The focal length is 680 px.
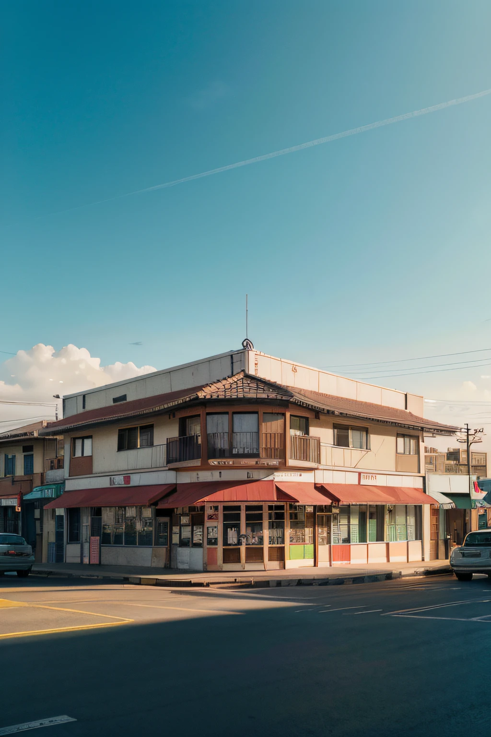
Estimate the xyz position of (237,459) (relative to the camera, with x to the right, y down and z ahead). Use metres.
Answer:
(-0.31, 3.53, 26.44)

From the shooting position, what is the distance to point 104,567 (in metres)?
30.5

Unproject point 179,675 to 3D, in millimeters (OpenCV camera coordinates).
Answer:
(-823, 3807, 8430)

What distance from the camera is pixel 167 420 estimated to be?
29828mm

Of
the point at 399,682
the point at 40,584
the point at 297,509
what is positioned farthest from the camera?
the point at 297,509

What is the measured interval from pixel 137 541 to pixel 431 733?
84.3 ft

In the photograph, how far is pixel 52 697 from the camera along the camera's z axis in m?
7.39

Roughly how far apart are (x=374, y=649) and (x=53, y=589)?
46.7 feet

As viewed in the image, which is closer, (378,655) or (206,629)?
(378,655)

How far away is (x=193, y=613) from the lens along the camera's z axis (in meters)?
14.7

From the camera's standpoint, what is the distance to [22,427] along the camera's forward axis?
4619cm

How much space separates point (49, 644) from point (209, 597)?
872 cm

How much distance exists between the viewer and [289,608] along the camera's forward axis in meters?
15.7

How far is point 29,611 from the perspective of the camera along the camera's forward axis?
15.2 meters

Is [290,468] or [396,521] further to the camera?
[396,521]

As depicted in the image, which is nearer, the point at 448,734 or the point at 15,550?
the point at 448,734

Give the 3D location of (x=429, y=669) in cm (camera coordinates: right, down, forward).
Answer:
(231, 378, 855)

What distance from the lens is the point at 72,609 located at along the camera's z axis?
50.8 feet

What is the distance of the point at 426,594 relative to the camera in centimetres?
1822

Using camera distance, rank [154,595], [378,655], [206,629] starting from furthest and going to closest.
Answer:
[154,595], [206,629], [378,655]

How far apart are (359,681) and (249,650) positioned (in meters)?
2.52

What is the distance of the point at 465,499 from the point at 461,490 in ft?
1.66

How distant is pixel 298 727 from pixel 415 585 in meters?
17.0
